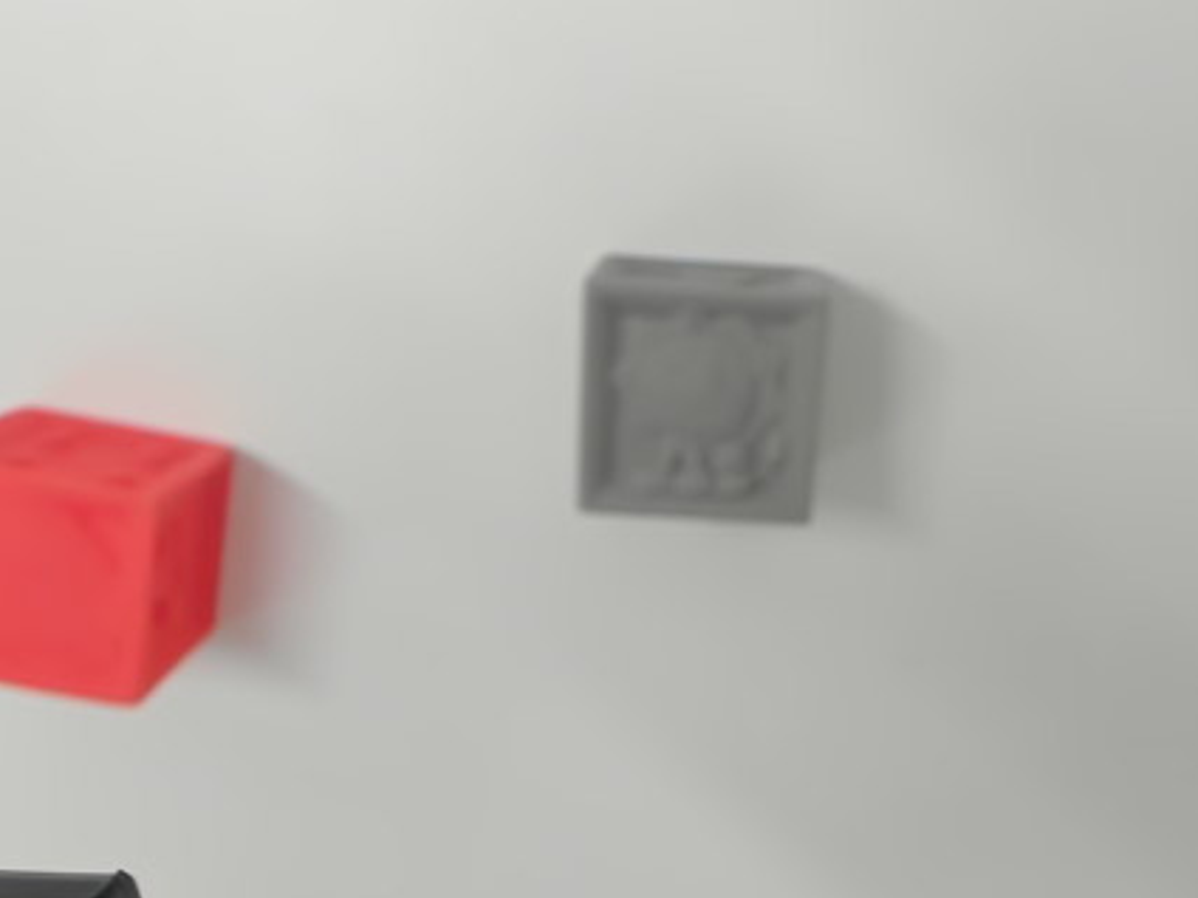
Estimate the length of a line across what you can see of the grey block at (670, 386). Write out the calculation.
True size ≈ 5.3 cm
Edges: (585, 381), (819, 397)
Size in the image = sqrt((819 - 585)^2 + (397 - 381)^2) = 235 px
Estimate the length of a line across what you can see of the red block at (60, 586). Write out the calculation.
True size ≈ 7.0 cm
Edges: (50, 689), (78, 419)
Size in the image = sqrt((78 - 50)^2 + (689 - 419)^2) = 271 px
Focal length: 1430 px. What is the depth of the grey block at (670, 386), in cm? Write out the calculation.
Depth = focal length * true size / size in the image = 1430 * 5.3 / 235 = 32.3 cm
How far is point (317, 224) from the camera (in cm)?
36.0
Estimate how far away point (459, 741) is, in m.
0.399
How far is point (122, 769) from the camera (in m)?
0.400
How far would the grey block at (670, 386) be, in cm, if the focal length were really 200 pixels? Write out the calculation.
Depth = focal length * true size / size in the image = 200 * 5.3 / 235 = 4.5 cm
